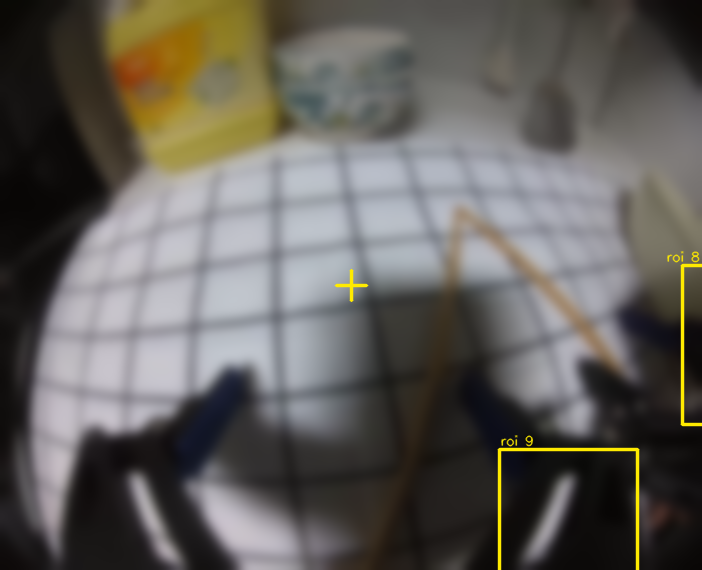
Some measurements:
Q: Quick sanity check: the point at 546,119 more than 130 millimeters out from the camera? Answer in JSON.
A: {"estimate": true}
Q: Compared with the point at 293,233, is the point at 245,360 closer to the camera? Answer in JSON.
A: {"estimate": true}
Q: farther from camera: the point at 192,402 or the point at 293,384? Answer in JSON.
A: {"estimate": "point at 293,384"}
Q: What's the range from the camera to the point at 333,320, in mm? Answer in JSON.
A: {"estimate_mm": 127}
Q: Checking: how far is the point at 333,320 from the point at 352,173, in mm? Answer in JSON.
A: {"estimate_mm": 107}
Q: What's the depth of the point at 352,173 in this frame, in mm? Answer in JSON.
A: {"estimate_mm": 174}
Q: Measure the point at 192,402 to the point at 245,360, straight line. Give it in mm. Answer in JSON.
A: {"estimate_mm": 41}
